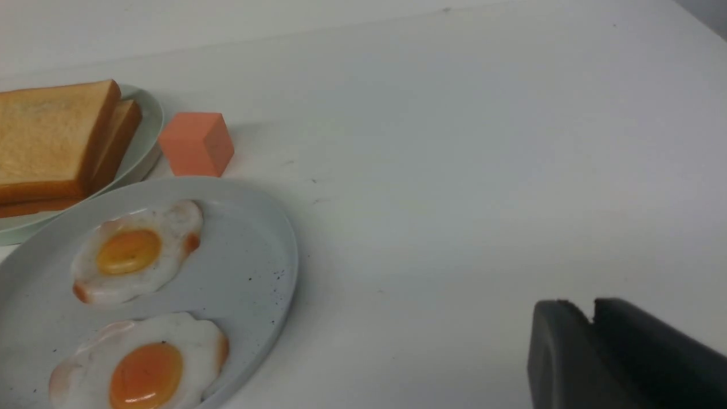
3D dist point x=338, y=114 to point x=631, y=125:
22 centimeters
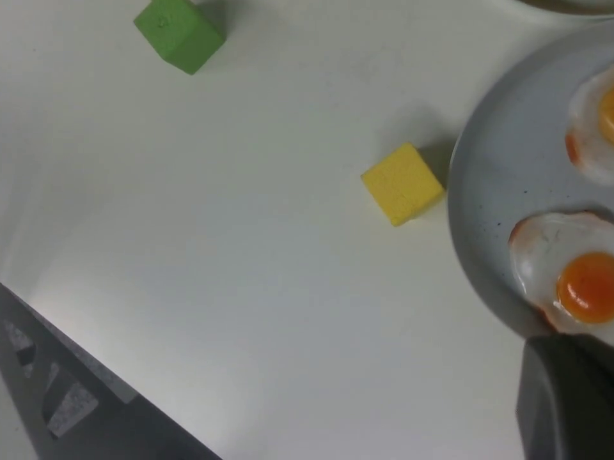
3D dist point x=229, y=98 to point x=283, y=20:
6 centimeters
